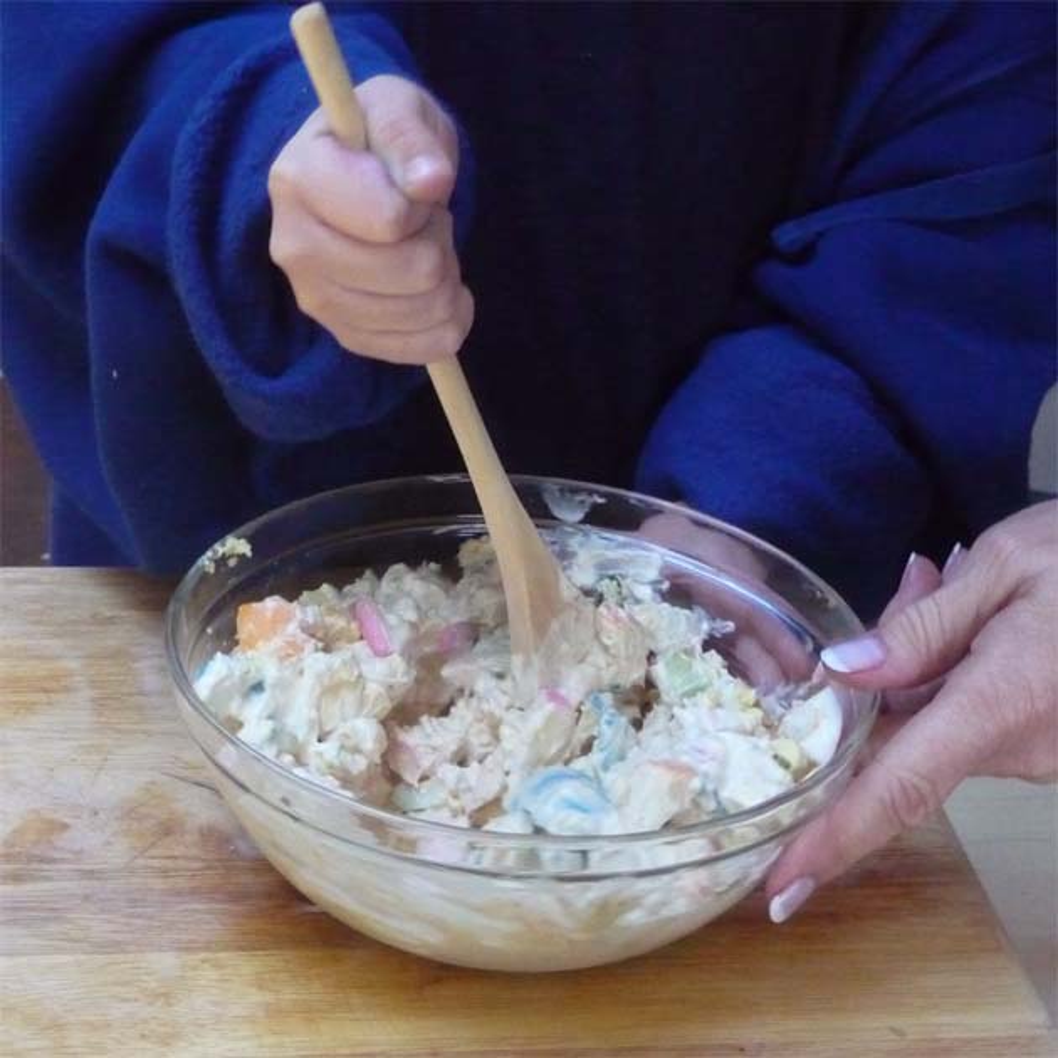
[INFO] the glass bowl at x=509, y=869_width (centimetres): 20.8
[INFO] depth of the glass bowl at x=509, y=869 (centimetres): 62.3
[INFO] width (the blue candy piece at x=563, y=801) (centimetres): 3.0
